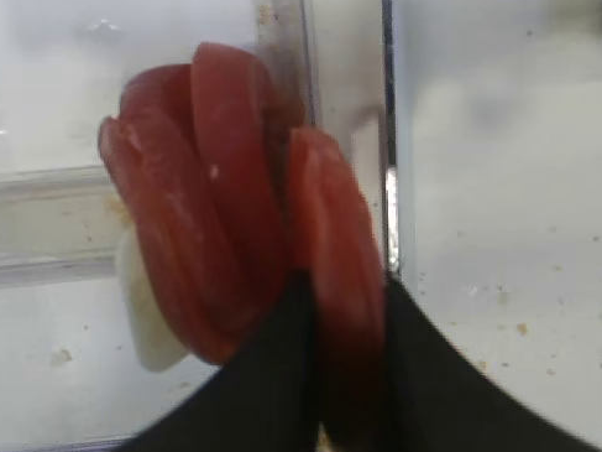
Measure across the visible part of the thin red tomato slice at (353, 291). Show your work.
True span ~ 1.2 cm
Opposite edges: (317, 298), (383, 287)
Span in pixels = sqrt((383 - 317)**2 + (298 - 287)**2) = 67 px
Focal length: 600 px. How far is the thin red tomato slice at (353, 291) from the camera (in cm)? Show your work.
Depth = focal length * true span / span in pixels = 600 * 1.2 / 67 = 10.7 cm
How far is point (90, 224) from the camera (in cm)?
19.7
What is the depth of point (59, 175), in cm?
19.1
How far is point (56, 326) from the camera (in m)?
0.21
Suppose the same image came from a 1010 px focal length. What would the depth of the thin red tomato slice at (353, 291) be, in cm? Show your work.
Depth = focal length * true span / span in pixels = 1010 * 1.2 / 67 = 18.1 cm
